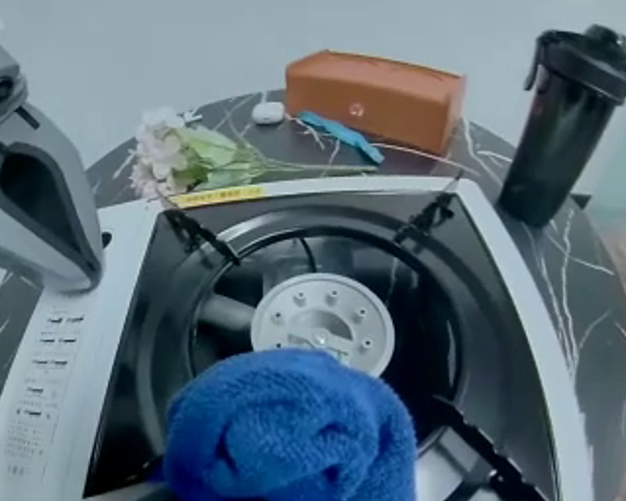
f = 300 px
How far does the camera sit from the spot at pixel column 309, row 258?
6.9in
Not the pixel distance, the real one: how far is the spot at pixel column 352, row 160 from the bunched blue terry cloth seen at column 285, row 429?
15.1in
Given the bunched blue terry cloth seen at column 285, row 429 and the spot at pixel column 352, row 160, return the one farther from the camera.
the spot at pixel column 352, row 160
Out of the spot at pixel column 373, row 348 and the spot at pixel column 360, row 262, which is closer in?
the spot at pixel column 373, row 348
Can you tell how far the spot at pixel column 295, row 354 is from the camera?
3.6in
